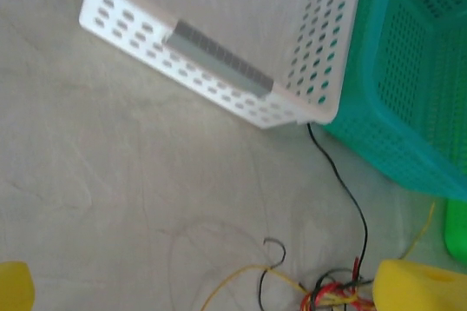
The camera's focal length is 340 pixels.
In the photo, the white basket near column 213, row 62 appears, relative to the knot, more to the left.
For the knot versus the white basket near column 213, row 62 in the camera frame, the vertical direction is down.
